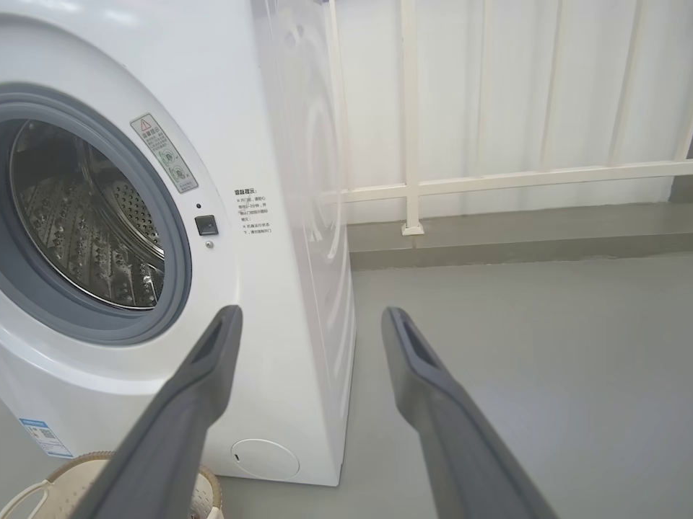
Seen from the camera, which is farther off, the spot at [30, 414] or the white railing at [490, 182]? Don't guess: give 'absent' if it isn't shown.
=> The white railing at [490, 182]
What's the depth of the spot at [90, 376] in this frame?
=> 47.9 centimetres
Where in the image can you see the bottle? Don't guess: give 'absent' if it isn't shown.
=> absent
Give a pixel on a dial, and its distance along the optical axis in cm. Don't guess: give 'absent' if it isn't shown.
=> absent
